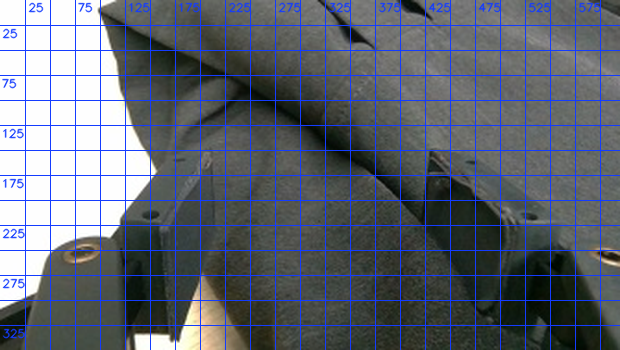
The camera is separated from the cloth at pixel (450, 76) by 0.168 meters.
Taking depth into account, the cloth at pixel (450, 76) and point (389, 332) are 0.114 meters apart.
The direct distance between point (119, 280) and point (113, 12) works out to 0.124 meters.
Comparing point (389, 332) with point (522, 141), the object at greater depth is point (522, 141).
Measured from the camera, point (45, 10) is 0.177 meters away.
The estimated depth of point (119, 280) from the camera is 0.061 meters.
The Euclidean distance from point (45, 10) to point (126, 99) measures 0.070 meters.
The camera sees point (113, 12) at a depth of 0.146 meters.
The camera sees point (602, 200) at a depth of 0.145 meters.
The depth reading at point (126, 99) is 0.157 meters.
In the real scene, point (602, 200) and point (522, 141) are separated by 0.032 meters, point to point.
